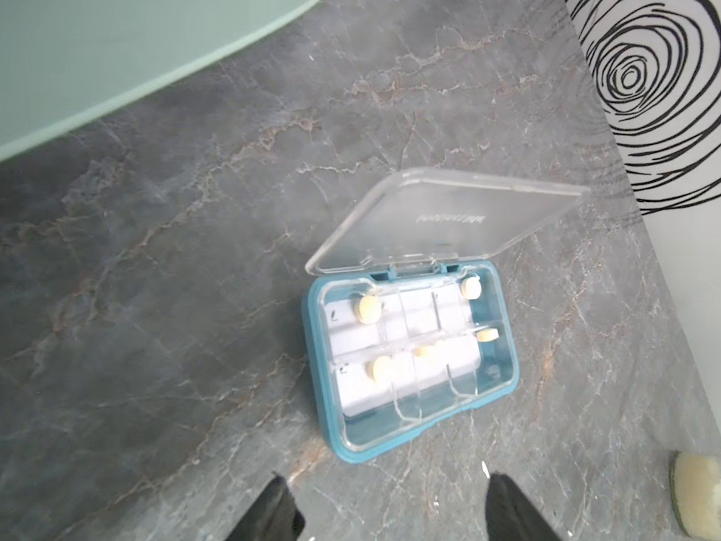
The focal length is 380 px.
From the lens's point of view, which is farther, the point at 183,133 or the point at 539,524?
the point at 183,133

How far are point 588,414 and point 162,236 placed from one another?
27.5cm

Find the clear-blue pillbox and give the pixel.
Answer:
(408, 353)

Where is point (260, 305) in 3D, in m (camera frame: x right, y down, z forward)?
(-0.037, 0.012, 0.149)

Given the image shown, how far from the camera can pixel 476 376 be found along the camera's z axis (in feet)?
0.596

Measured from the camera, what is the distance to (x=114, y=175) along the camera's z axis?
13.3 centimetres

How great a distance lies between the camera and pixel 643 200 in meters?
0.429

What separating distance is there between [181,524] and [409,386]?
8.9 cm

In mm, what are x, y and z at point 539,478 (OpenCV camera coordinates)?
(104, 113, 214)

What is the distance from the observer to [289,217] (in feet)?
0.534

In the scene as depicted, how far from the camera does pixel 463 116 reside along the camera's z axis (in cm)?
24.6

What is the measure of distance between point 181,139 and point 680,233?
1.651ft

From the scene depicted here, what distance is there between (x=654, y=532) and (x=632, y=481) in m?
0.041

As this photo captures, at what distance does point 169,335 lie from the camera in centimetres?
13.1

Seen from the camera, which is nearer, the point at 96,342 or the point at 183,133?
the point at 96,342

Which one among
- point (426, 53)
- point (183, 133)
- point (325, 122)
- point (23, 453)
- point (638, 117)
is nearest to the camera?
point (23, 453)

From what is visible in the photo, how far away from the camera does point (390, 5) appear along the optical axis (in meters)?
0.228

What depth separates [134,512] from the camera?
0.384 feet
